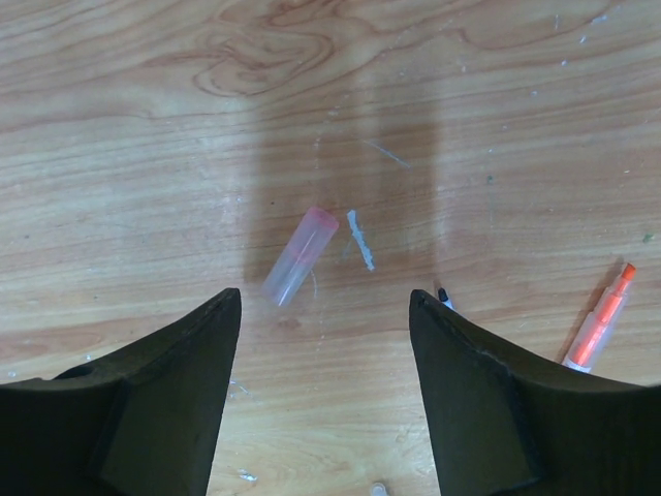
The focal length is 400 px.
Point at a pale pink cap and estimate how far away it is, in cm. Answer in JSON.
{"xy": [317, 226], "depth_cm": 14.7}
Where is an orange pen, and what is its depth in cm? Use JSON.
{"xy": [595, 333], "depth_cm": 15.8}
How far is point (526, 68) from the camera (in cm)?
12.7
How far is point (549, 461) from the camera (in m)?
0.061
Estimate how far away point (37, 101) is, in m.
0.134
